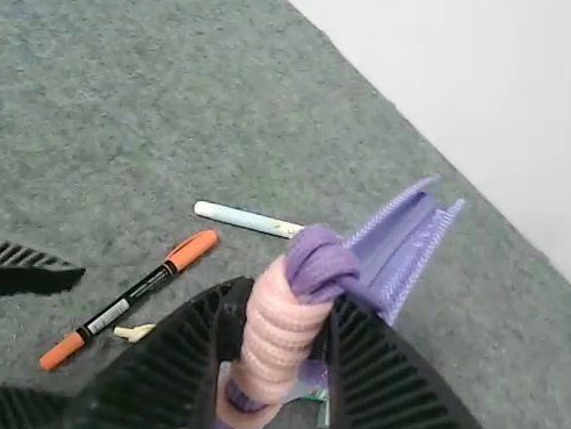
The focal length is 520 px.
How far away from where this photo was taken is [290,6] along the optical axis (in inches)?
22.27

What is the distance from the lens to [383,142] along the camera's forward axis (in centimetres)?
50.9

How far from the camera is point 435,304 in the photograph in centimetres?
43.6

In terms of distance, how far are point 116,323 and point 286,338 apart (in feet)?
0.891

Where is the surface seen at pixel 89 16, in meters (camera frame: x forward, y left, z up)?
(0.473, 0.174, 0.176)

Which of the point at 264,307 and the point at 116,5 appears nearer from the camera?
the point at 264,307

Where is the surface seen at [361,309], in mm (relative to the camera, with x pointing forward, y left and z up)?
(112, -16, -20)

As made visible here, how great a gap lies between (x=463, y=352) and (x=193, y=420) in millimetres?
380

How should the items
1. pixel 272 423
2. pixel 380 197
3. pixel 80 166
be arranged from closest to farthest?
pixel 272 423, pixel 80 166, pixel 380 197

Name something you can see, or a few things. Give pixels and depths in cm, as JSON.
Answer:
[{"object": "orange pen", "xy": [131, 300], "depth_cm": 35.9}, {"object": "white pen", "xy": [247, 217], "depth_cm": 41.2}]

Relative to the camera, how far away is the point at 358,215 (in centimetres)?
45.7

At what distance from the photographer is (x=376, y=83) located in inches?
21.39

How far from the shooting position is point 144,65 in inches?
18.30

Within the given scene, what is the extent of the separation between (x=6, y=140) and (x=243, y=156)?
17.6 centimetres

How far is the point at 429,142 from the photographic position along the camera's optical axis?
1.736ft

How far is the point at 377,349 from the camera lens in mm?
101

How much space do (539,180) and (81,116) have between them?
399mm

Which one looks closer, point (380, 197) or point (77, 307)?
point (77, 307)
